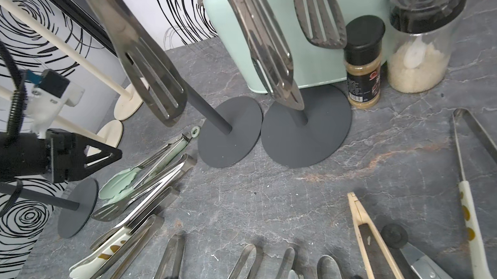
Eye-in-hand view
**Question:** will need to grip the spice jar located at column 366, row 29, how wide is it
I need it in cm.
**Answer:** 3.9cm.

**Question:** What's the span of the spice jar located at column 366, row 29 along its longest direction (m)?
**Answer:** 0.104m.

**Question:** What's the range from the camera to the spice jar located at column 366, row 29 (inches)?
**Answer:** 8.5in.

